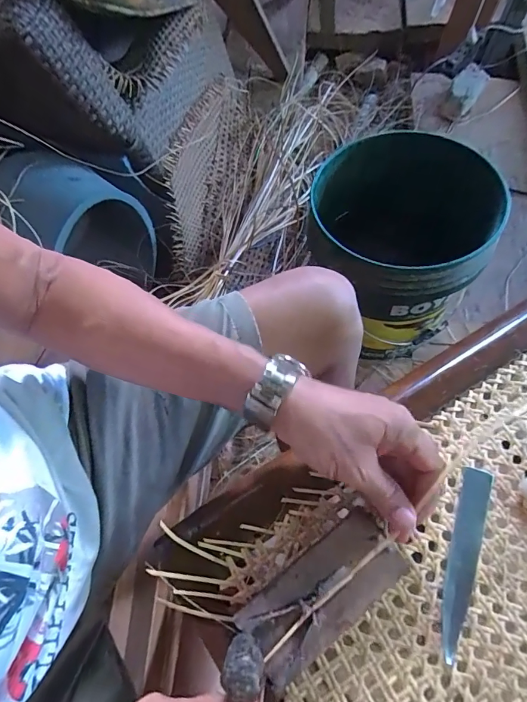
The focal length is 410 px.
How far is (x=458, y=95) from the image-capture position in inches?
41.29

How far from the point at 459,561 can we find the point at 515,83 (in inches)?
48.80

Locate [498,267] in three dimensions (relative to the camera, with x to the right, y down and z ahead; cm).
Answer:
(54.8, -19.5, 94.5)

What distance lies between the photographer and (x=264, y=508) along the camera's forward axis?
0.350 metres

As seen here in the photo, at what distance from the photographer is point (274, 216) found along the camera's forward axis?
35.52 inches

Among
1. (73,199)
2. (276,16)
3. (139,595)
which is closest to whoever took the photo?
(139,595)

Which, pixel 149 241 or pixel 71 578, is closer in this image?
pixel 71 578

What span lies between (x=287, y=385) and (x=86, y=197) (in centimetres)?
49.9

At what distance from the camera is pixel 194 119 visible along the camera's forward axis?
792mm

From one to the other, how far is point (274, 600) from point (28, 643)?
188 mm

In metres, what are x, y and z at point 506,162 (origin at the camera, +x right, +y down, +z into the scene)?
(0.633, -0.492, 1.057)

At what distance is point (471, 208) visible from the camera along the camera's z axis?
641mm

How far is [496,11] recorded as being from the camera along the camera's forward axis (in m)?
1.089

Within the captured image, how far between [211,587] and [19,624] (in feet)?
0.445

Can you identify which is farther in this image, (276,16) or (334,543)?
(276,16)

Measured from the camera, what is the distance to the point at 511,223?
94.1cm

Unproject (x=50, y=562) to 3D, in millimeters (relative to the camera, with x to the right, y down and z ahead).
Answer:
(-167, 165, 317)

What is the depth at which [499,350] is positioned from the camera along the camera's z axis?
1.239 feet

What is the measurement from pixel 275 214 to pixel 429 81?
65.4cm

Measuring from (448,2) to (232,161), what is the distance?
101.7 cm

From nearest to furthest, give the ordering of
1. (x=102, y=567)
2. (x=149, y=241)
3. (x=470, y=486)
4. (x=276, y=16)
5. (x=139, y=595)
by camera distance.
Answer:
(x=470, y=486)
(x=102, y=567)
(x=139, y=595)
(x=149, y=241)
(x=276, y=16)

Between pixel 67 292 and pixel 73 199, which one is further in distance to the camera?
pixel 73 199

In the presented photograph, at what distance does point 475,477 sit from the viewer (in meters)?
0.344
